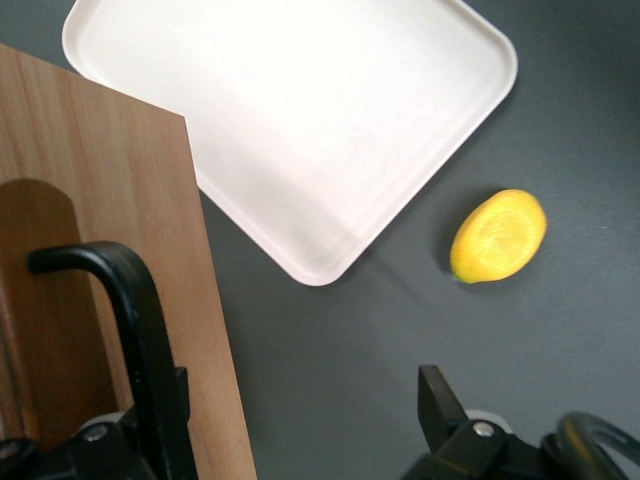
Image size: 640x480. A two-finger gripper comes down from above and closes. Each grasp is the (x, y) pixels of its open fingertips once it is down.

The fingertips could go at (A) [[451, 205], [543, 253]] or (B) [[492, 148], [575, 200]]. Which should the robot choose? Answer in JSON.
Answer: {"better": "A", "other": "misses"}

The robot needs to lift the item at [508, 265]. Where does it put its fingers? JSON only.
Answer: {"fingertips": [[451, 213], [533, 259]]}

